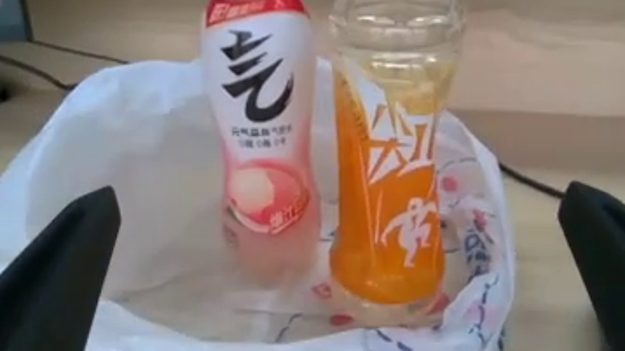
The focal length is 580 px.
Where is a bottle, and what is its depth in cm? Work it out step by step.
Position in the image: (255, 46)
Endpoints: (209, 100), (312, 96)
Size in the image = √((312 − 209)² + (100 − 96)²) = 103 px
Actual size ≈ 5.7 cm
Distance = focal length × actual size ÷ size in the image = 580 × 5.7 ÷ 103 = 32.1 cm
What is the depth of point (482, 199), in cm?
36.2
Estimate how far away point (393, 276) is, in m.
0.317
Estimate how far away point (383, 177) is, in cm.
28.9
